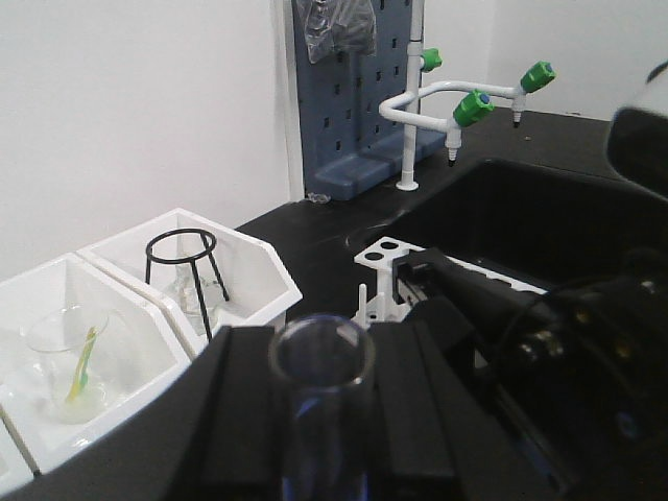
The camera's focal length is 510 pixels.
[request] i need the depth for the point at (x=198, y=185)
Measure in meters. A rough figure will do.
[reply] The point at (x=198, y=185) sits about 0.83 meters away.
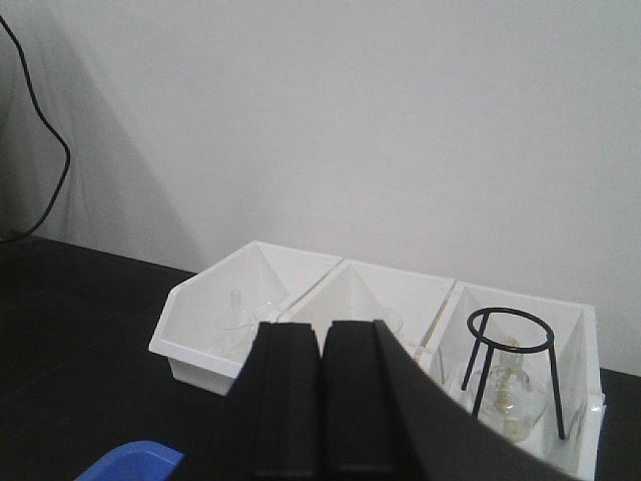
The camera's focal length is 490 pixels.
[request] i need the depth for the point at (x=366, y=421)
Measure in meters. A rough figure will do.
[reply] The point at (x=366, y=421) sits about 0.08 meters away.
